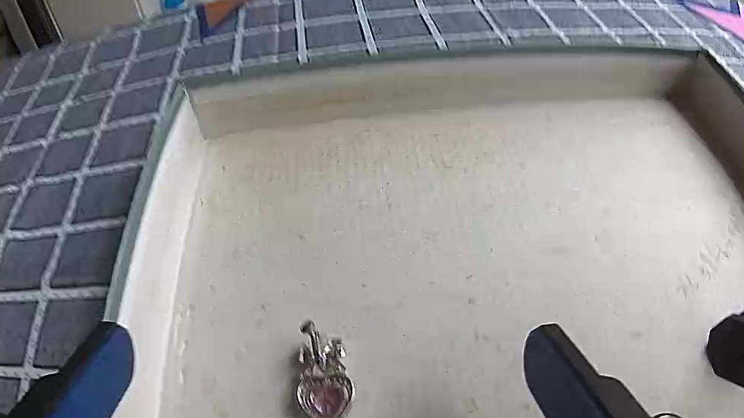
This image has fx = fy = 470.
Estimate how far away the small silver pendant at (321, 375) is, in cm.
15.0
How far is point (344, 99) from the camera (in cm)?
22.4
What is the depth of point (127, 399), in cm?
13.0
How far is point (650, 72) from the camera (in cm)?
20.8
